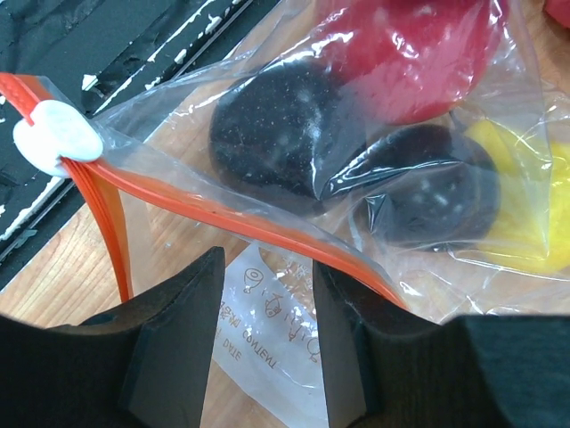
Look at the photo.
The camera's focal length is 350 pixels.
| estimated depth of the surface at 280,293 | 18.4 cm. |
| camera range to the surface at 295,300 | 18.6 cm. |
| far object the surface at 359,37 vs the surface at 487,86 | The surface at 487,86. |
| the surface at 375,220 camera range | 18.9 cm. |
